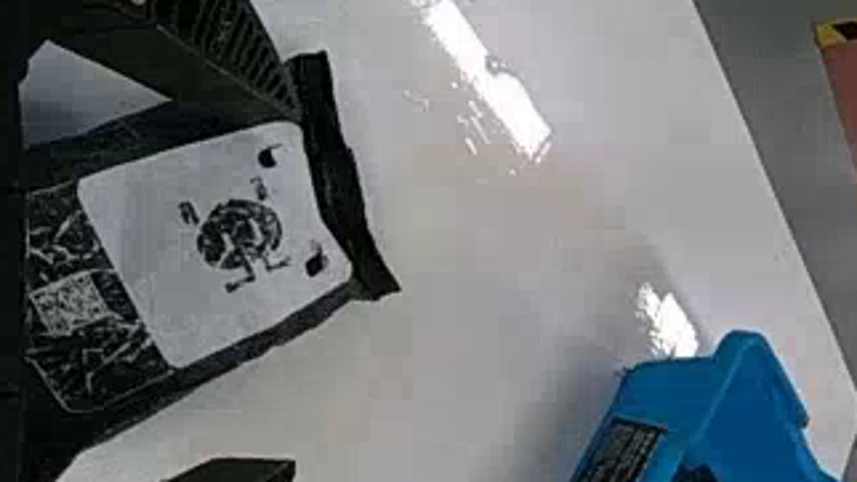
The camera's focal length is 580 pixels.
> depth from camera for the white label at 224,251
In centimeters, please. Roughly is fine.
~17 cm.
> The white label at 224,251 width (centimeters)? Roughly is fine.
~6 cm.
